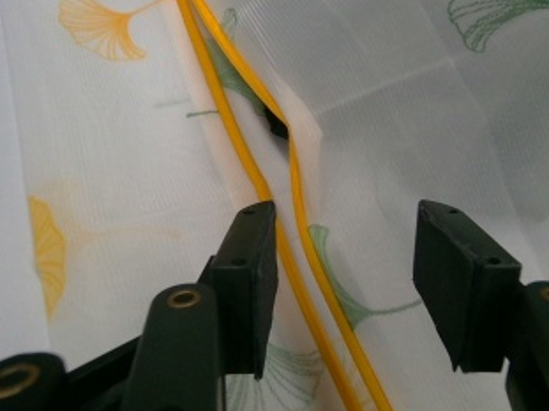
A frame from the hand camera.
Query: Give the depth of the spot at pixel (292, 179) relative to the camera. (Unit: m) Digits only.
Result: 0.175
Query: Give the depth of the orange zipper at (288, 253) relative to the camera. (Unit: m) Digits only.
Result: 0.161
Query: Give the depth of the spot at pixel (191, 258) relative to the camera. (Unit: m) Digits only.
Result: 0.152
Query: Give the depth of the spot at pixel (22, 293) relative to the camera. (Unit: m) Digits only.
Result: 0.139
